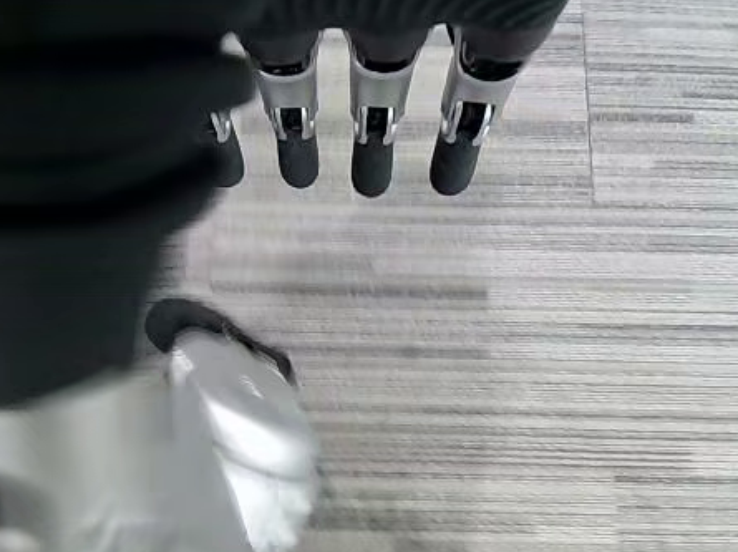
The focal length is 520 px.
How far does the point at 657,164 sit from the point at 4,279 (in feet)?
2.349

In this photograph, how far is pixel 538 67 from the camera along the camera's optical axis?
2.221 ft

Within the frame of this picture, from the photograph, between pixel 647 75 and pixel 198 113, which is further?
pixel 647 75

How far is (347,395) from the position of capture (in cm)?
57.1

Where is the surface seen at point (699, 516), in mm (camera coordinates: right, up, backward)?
(341, -251, -559)

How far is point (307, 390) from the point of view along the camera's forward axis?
0.570 meters

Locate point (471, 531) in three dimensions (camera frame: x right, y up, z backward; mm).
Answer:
(107, -268, -546)

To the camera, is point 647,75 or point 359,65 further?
point 647,75

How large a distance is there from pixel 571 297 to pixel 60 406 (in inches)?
20.90

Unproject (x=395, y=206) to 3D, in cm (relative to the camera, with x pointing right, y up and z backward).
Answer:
(3.0, 8.1, -62.4)

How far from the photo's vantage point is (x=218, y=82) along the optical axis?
66mm

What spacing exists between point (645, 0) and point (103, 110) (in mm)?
820

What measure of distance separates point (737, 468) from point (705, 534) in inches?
3.06

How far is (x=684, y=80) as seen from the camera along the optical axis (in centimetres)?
68.3

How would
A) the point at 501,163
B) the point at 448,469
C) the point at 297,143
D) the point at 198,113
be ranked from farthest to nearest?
the point at 501,163
the point at 448,469
the point at 297,143
the point at 198,113

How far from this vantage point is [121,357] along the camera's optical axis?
0.282 feet

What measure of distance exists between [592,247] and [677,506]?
287 millimetres

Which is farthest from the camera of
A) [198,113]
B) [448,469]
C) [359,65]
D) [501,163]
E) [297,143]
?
[501,163]

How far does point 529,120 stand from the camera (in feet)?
2.163

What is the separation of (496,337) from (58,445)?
471 millimetres

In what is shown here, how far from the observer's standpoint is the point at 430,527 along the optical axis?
1.798ft

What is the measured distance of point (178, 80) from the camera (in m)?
0.060

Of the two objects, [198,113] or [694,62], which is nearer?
[198,113]
